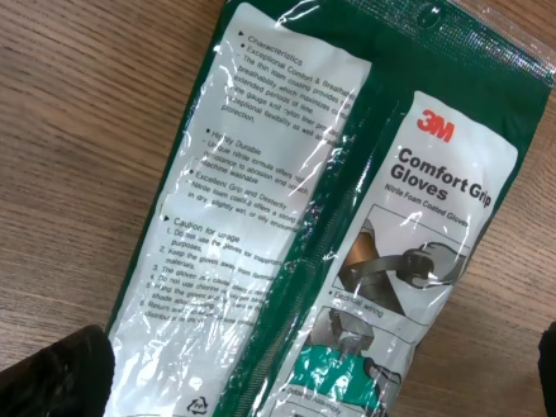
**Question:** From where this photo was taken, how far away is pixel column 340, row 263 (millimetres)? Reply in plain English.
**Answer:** Pixel column 340, row 263 appears at a camera distance of 164 mm.

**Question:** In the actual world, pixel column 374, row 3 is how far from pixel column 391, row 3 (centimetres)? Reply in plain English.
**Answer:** From pixel column 374, row 3 to pixel column 391, row 3 it is 0.7 cm.

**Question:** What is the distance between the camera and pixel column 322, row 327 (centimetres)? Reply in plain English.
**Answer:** From where the picture was taken, pixel column 322, row 327 is about 17.0 cm away.

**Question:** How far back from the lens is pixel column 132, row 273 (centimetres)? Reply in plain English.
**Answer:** The range from the camera to pixel column 132, row 273 is 15.4 cm.

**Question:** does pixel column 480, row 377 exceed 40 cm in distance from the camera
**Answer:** No.

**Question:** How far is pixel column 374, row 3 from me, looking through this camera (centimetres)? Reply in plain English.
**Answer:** The distance from the camera to pixel column 374, row 3 is 14.7 cm.

